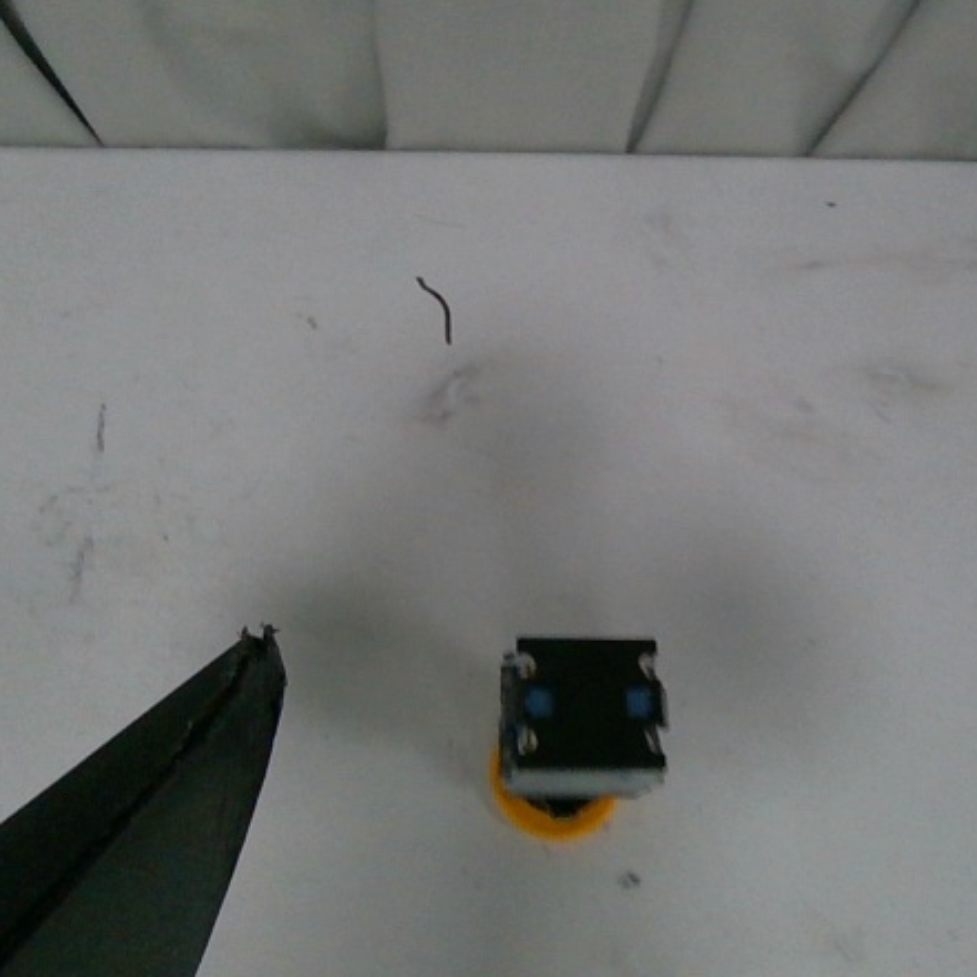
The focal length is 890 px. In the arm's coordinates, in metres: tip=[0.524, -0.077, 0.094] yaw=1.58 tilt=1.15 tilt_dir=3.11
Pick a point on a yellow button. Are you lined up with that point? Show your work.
Yellow button: pixel (585, 729)
Spot straight below the gripper: (517, 901)
Error right in the image ≈ 0.008 m
Error up in the image ≈ 0.021 m
Image right, in the arm's axes = (cos(yaw), sin(yaw)) = (cos(1.58), sin(1.58)) = (-0.009, 1.000)
Image up, in the arm's axes = (-sin(yaw), cos(yaw)) = (-1.000, -0.009)
Move = error right × image right + error up × image up = 0.008 × (-0.009, 1.000) + 0.021 × (-1.000, -0.009) = (-0.021, 0.008) m
Goal = tip + move = (0.524, -0.077) + (-0.021, 0.008) = (0.503, -0.069) m
Distance to move = √((-0.021)² + 0.008²) = 0.022 m
Lined up (within 0.02 m)? 0.022 ≥ 0.02, so no
